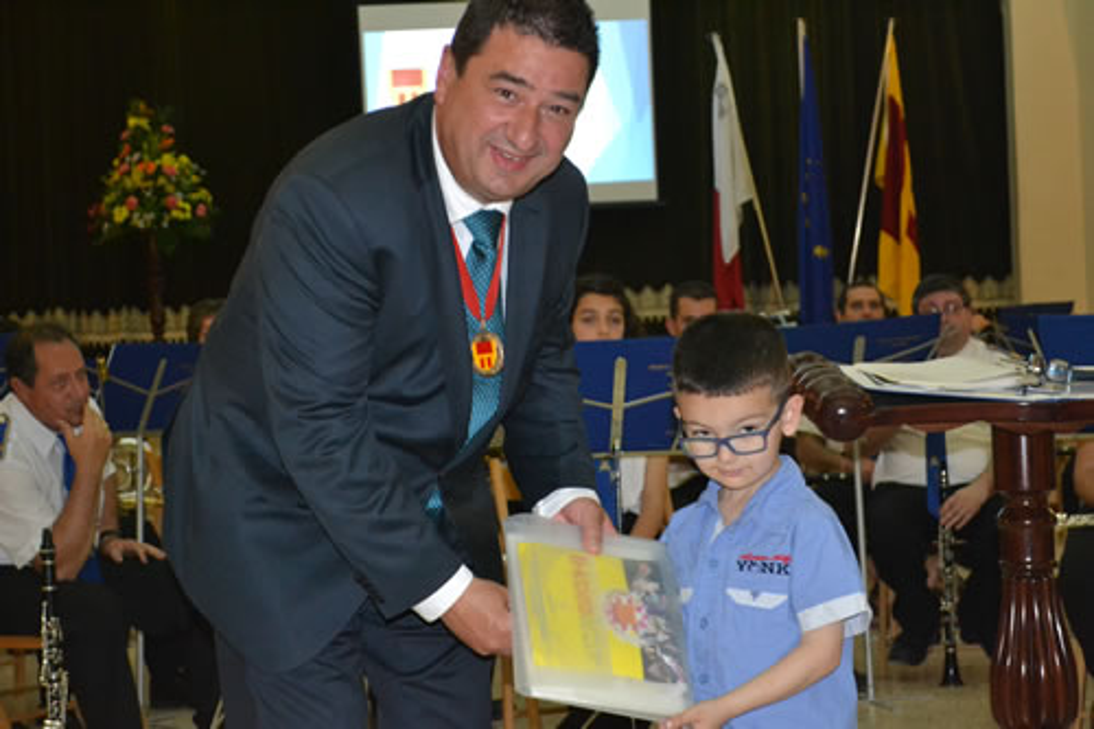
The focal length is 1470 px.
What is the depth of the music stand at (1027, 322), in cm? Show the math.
Opposite edges: (992, 315), (1073, 310)
Real size ~ 36.3 cm
Size in the image = sqrt((1073 - 992)**2 + (315 - 310)**2) = 81 px
Depth = focal length * real size / size in the image = 1470 * 36.3 / 81 = 658.8 cm
